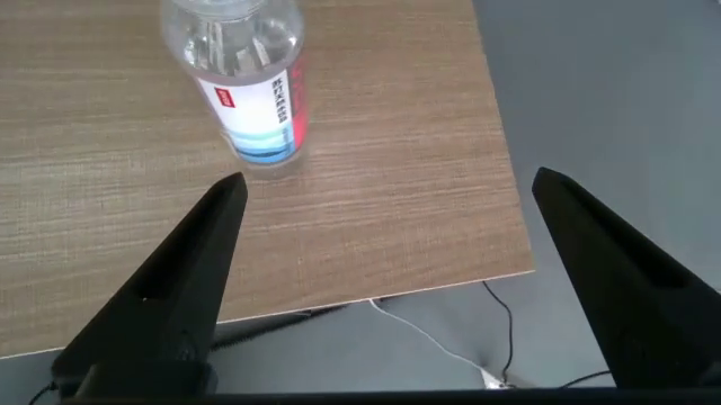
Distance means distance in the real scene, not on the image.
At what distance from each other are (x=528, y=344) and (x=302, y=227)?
102.3 centimetres

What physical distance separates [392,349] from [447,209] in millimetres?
800

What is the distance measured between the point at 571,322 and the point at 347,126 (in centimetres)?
110.2

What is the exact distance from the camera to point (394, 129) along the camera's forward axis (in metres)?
0.319

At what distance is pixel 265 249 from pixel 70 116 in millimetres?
182

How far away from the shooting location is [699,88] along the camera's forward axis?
1356 millimetres

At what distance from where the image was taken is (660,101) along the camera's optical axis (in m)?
1.321

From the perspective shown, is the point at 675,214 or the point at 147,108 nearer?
the point at 147,108

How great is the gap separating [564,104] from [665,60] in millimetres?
485

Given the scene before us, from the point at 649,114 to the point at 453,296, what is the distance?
100.0 cm

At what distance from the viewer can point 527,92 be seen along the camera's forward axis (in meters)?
1.240

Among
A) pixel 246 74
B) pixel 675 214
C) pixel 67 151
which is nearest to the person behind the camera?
pixel 246 74

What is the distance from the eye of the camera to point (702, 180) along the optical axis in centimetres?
128.7

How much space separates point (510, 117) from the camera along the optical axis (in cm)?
121.3

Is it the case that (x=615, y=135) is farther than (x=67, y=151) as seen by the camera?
Yes

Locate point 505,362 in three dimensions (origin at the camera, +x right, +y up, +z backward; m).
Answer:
(0.419, -0.461, -1.044)

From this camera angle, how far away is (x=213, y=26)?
0.156m

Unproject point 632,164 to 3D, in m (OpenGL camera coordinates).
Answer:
(0.945, 0.127, -1.256)

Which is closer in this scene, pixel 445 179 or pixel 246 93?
pixel 246 93

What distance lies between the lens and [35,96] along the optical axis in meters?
0.278

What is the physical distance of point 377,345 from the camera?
3.287 feet

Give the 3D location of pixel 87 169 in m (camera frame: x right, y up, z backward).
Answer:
(-0.205, 0.025, -0.277)

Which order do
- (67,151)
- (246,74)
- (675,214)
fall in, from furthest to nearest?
(675,214) → (67,151) → (246,74)
